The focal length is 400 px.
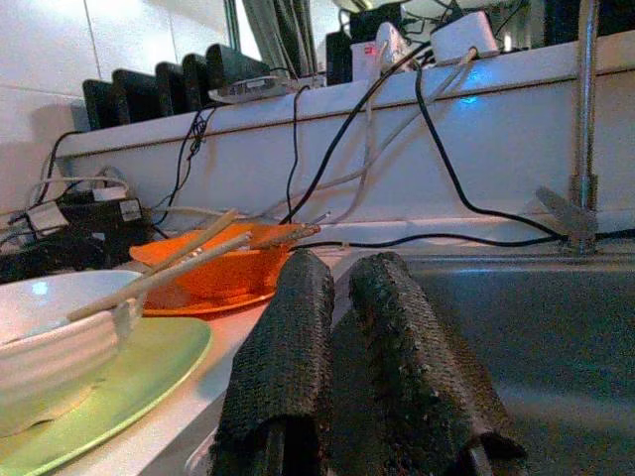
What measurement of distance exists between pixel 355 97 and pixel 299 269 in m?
0.480

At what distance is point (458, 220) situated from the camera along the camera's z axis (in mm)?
519

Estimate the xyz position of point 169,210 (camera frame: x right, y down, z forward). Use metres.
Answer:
(-0.260, -0.039, 0.696)

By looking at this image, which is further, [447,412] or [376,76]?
[376,76]

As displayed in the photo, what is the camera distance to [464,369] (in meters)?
0.063

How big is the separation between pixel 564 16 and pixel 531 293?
0.355 metres

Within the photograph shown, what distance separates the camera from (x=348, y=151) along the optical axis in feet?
1.800

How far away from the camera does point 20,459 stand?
0.200m

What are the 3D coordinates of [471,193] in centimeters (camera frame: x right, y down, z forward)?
(19.5, -5.0, 50.8)

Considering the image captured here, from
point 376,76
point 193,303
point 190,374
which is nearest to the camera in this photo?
point 190,374

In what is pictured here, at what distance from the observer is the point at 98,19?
0.853 meters

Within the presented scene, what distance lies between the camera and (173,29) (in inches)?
40.70

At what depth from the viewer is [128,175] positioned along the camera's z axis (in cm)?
73.1

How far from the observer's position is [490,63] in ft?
1.519

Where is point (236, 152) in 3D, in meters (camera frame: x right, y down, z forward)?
(-0.127, -0.126, 0.623)

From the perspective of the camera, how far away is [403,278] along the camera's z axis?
0.086 meters

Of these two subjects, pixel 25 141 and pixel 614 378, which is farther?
pixel 25 141

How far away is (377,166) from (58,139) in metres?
0.634

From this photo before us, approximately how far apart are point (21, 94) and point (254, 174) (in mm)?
477

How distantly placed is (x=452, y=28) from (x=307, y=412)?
0.506m

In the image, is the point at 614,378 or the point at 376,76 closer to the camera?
the point at 614,378

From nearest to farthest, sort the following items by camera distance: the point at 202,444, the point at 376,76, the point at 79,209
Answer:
the point at 202,444 < the point at 376,76 < the point at 79,209

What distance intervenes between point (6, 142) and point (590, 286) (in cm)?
90.5
